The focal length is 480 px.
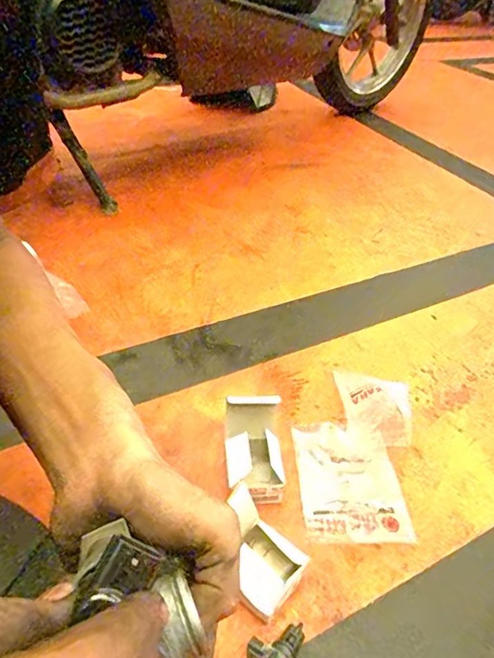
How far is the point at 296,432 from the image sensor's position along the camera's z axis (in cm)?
55.5

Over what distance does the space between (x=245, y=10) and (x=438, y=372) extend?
0.740 metres

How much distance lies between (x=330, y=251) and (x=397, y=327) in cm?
20.1

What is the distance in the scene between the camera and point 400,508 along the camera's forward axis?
0.491m

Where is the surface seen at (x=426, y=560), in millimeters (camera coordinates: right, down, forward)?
(169, 219, 450)

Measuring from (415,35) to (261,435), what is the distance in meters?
1.254

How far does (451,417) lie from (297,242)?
1.394 ft

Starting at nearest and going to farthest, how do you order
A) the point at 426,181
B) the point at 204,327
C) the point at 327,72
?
the point at 204,327 → the point at 426,181 → the point at 327,72

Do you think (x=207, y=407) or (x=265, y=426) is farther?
(x=207, y=407)

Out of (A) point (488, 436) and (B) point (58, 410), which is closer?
(B) point (58, 410)

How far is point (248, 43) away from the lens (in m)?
0.933

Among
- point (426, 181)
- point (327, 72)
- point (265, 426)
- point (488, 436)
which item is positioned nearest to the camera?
point (265, 426)

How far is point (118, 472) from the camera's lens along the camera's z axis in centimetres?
23.4

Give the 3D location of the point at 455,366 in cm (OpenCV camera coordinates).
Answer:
(28.8, 5.2, 65.7)

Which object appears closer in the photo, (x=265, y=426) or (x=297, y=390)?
(x=265, y=426)

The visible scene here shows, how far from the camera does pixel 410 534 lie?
470 mm

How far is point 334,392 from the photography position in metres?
0.604

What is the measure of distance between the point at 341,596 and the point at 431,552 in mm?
100

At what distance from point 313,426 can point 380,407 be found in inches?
3.31

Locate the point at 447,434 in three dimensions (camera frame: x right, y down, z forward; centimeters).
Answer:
(24.0, 12.7, 56.9)

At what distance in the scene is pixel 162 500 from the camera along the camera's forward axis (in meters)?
0.224

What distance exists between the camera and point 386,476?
1.700 feet

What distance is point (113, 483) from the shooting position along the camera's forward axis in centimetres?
23.3
